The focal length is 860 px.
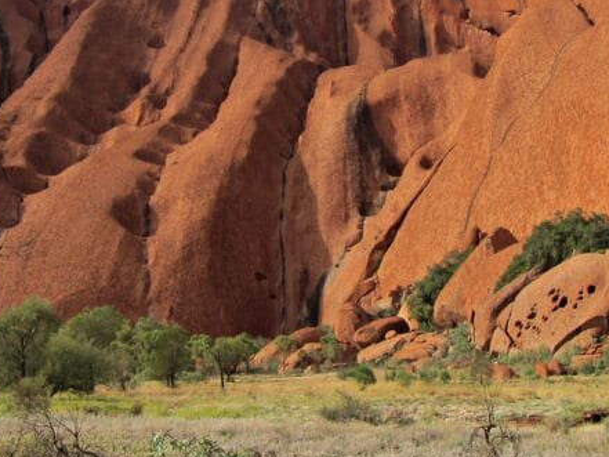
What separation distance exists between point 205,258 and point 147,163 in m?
11.1

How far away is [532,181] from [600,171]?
519 centimetres

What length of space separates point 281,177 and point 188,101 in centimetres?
1220

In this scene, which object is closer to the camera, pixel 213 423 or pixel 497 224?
pixel 213 423

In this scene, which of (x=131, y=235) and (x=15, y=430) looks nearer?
(x=15, y=430)

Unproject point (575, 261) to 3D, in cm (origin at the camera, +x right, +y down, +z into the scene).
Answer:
(1240, 148, 3950)

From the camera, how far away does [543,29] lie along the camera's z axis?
57231 millimetres

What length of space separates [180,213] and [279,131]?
41.5 feet

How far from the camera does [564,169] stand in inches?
1873

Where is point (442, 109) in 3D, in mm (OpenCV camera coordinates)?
(11006, -9473, 67724)

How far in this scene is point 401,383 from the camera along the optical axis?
110ft

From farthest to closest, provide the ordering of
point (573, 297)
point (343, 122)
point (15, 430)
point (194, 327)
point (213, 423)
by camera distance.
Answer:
point (343, 122)
point (194, 327)
point (573, 297)
point (213, 423)
point (15, 430)

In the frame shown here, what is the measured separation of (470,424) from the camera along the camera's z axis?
17496 millimetres

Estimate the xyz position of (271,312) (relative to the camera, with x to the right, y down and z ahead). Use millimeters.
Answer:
(-2299, 5818, 62046)

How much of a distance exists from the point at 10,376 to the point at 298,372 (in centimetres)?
1652

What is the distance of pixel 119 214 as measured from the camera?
61331mm

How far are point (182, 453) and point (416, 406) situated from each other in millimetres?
14833

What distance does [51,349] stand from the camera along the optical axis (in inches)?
1319

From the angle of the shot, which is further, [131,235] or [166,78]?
[166,78]

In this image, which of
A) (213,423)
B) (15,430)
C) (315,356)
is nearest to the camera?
(15,430)

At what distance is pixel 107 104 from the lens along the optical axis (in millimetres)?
75918

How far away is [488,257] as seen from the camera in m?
46.8

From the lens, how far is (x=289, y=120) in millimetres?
71455
